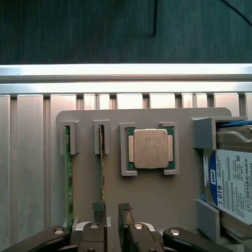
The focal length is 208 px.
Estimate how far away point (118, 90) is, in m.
0.252
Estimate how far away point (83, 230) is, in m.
0.104
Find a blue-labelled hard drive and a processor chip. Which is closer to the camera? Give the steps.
Blue-labelled hard drive: at (244, 183), depth ≈ 16.9 cm
Processor chip: at (150, 148), depth ≈ 22.7 cm
Depths: 16.9 < 22.7
Closer to the camera: blue-labelled hard drive
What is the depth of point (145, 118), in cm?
24.3
